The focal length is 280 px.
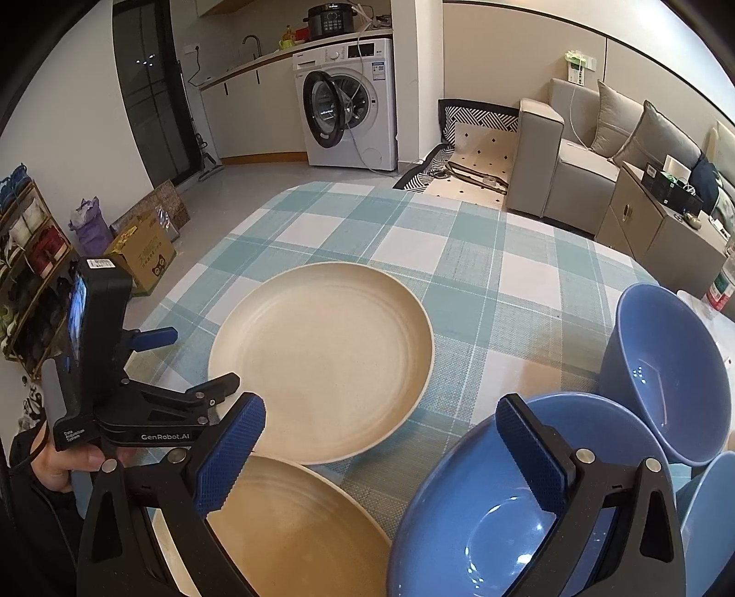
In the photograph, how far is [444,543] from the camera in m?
0.116

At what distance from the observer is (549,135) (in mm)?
800

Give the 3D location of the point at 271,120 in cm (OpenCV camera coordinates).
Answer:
(-79.9, -144.4, 158.2)

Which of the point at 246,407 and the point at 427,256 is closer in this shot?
the point at 246,407

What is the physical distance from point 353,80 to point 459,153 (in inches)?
36.57

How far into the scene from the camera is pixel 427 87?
3.824 feet

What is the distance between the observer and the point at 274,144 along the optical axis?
69.47 inches

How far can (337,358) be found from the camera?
241 mm

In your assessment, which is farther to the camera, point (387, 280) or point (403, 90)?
point (403, 90)

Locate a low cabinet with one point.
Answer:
(653, 221)

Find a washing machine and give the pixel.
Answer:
(349, 120)

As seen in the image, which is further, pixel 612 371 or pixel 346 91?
pixel 346 91

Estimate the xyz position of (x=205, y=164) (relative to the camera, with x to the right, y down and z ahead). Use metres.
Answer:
(-1.597, -1.394, 1.924)

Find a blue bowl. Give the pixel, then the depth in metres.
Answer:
(496, 519), 0.136 metres

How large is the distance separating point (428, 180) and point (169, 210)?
155.3 centimetres

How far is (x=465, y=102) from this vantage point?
1385 mm

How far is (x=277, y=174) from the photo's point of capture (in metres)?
1.708

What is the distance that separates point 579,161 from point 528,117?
318 millimetres

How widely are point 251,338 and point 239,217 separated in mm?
1421

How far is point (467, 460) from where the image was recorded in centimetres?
11.5

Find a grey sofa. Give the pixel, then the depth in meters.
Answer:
[579, 156], 0.906 meters
